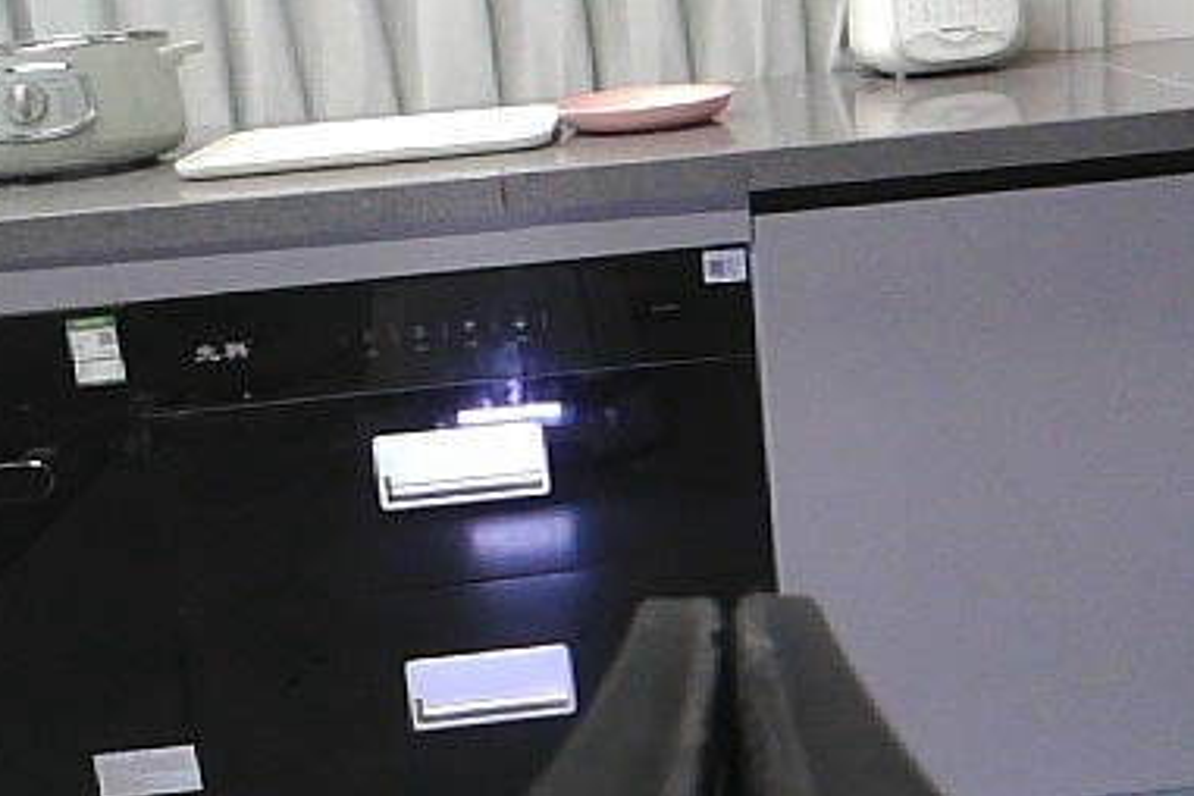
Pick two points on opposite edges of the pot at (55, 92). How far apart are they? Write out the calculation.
Actual size ~ 13.9 cm
Edge pixels: (49, 37), (64, 174)
Size in pixels = sqrt((64 - 49)**2 + (174 - 37)**2) = 138 px
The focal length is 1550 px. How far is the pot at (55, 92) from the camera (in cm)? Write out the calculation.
Distance from the camera = focal length * actual size / size in pixels = 1550 * 13.9 / 138 = 156.1 cm
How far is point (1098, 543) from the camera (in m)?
1.563
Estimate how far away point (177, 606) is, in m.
1.521
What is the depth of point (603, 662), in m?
1.569
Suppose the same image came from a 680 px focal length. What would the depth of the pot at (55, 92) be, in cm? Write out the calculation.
Distance from the camera = focal length * actual size / size in pixels = 680 * 13.9 / 138 = 68.5 cm
